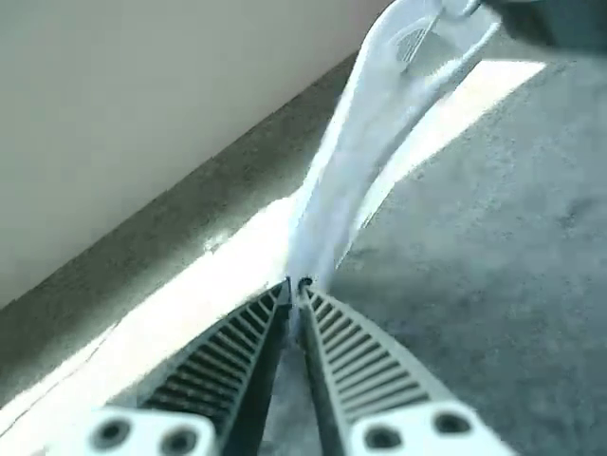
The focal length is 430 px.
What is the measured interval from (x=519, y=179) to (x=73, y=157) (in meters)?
0.385

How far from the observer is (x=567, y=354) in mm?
225

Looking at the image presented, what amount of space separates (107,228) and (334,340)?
0.414 metres

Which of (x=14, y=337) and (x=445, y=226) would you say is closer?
(x=445, y=226)

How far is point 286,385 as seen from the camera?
0.269 meters

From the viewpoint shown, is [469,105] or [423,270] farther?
[469,105]

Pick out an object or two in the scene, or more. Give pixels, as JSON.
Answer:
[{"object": "pouch", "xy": [380, 123]}]

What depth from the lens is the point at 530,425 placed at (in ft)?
0.692

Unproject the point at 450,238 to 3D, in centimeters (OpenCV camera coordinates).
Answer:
(10.2, 0.7, 29.7)

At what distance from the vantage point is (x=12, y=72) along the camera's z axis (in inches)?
13.62

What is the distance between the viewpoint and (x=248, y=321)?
0.112 meters

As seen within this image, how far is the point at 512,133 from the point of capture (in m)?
0.340

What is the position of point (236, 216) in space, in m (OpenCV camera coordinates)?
(-0.061, -0.011, 0.396)

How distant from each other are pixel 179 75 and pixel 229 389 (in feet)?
1.290

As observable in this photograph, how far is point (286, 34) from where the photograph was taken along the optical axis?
45.9cm

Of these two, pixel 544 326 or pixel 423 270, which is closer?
pixel 544 326

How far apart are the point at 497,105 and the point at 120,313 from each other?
0.367 meters

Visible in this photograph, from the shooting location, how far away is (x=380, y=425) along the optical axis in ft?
0.243
